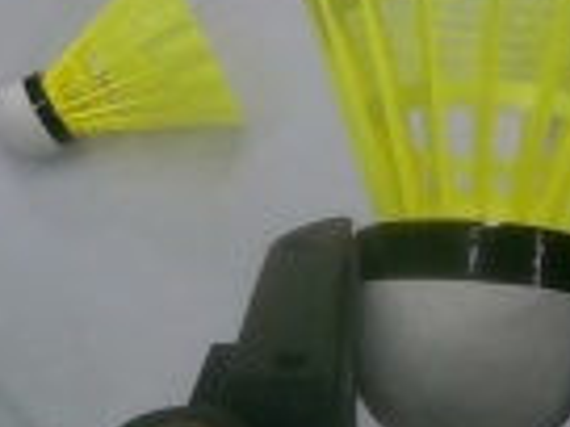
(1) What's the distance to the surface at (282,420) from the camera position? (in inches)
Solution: 3.0 in.
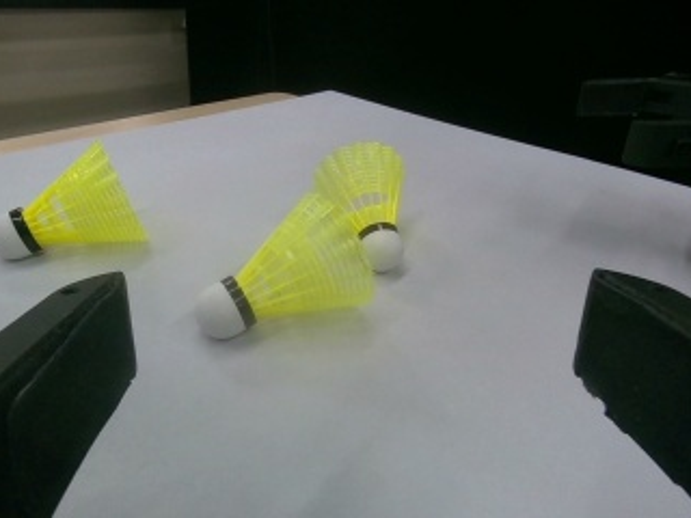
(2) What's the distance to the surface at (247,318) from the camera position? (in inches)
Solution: 8.4 in.
